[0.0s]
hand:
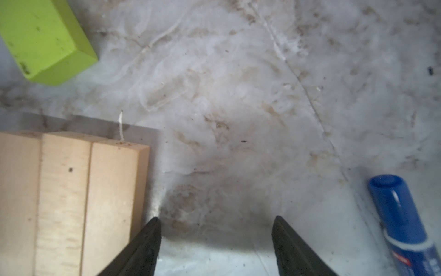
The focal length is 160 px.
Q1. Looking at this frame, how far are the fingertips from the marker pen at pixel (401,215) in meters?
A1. 0.102 m

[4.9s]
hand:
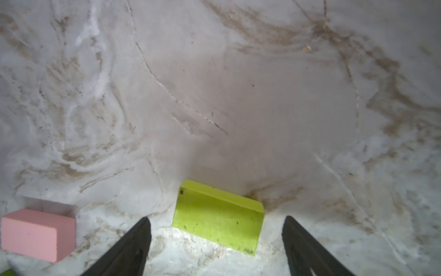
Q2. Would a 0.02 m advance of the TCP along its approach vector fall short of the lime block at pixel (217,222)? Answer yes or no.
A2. no

